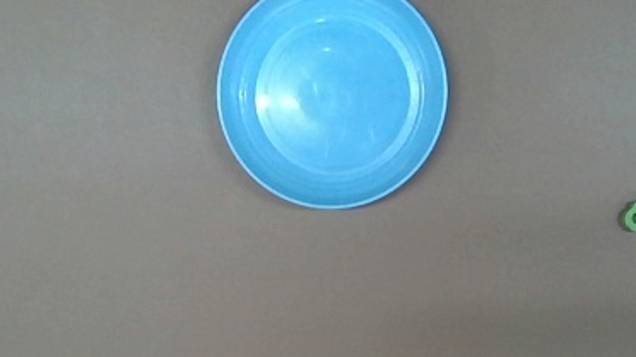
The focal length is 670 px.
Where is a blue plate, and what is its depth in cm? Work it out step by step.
Position in the image: (332, 84)
Edge pixels: (217, 91), (447, 91)
Size in the image = 447 - 217 = 230 px
Physical size ≈ 19.9 cm
Distance from the camera = focal length × physical size / size in the image = 670 × 19.9 / 230 = 58.0 cm
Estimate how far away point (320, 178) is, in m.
0.60
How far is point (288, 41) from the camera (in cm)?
58.6
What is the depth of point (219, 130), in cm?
60.7
